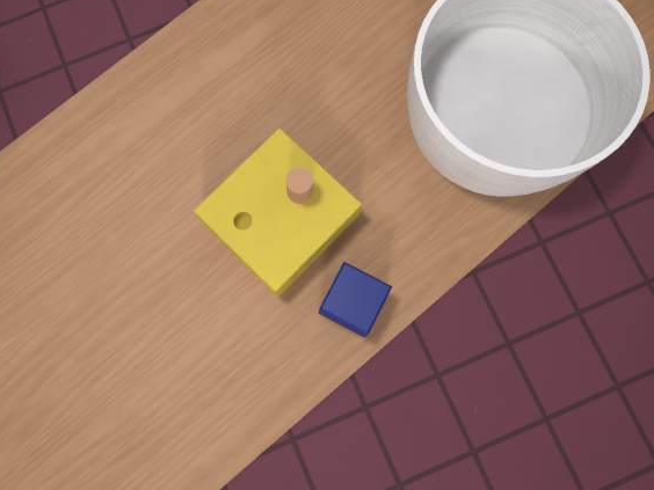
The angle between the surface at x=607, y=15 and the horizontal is 89 deg.
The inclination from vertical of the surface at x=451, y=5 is 2 deg.
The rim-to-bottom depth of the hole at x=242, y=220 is 7 millimeters.
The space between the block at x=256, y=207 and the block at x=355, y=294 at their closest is 15 millimeters.
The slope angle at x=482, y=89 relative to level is 0 deg.
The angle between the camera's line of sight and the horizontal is 79 deg.
